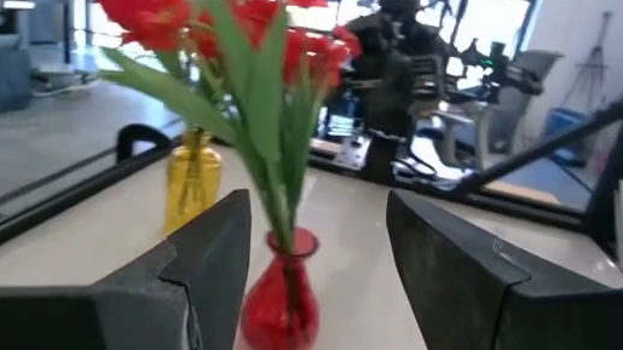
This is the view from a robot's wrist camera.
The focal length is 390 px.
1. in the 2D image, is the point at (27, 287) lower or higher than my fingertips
Lower.
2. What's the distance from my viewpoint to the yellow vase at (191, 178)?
45.0 centimeters.
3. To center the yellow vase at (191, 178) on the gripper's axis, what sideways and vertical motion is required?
Left 11.6 centimeters, then down 13.9 centimeters.
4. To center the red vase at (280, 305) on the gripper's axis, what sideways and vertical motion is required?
Left 1.3 centimeters, then down 17.6 centimeters.
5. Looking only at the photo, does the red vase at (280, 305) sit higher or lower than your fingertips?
Lower.
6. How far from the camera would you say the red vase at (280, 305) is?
31.3 centimeters.
